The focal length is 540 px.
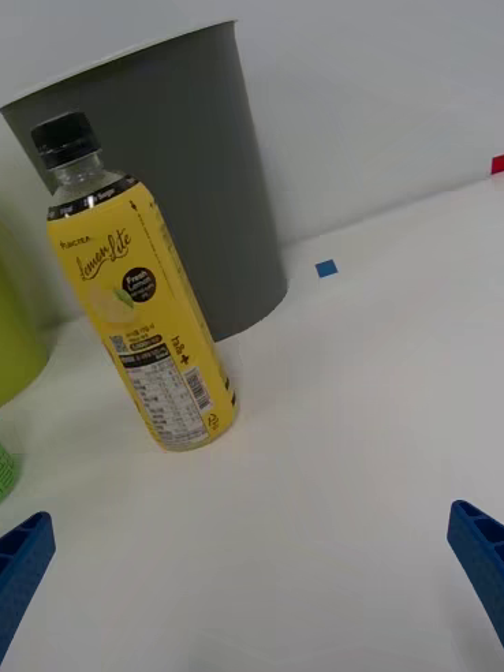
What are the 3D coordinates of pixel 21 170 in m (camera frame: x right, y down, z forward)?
(-0.242, -0.174, 0.570)

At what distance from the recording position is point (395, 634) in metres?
0.203

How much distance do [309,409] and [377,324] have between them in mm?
106

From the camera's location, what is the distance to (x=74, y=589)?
276mm

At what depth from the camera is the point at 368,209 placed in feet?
2.057

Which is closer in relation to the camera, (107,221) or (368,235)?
(107,221)

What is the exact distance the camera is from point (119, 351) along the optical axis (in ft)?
1.035

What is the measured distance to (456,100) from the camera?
579 millimetres

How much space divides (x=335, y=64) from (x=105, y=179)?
363mm

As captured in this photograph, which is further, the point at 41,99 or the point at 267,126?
the point at 267,126

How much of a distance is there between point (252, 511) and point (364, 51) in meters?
0.476

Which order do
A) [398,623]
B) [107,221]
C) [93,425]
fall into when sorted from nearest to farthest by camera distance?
[398,623] < [107,221] < [93,425]

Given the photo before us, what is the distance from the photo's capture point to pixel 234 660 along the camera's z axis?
214 mm

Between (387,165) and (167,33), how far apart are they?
265 millimetres

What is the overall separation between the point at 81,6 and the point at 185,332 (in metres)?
0.379

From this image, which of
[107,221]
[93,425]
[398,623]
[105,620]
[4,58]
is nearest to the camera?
[398,623]

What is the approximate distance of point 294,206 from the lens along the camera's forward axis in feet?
2.027

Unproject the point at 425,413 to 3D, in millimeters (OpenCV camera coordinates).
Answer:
(101, 45, 309)

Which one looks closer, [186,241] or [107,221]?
[107,221]

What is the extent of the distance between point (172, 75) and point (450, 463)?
308 mm

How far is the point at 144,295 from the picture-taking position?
0.299 meters

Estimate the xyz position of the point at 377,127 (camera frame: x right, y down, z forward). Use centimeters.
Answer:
(13.5, -22.3, 58.5)

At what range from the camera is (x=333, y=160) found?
0.597 m
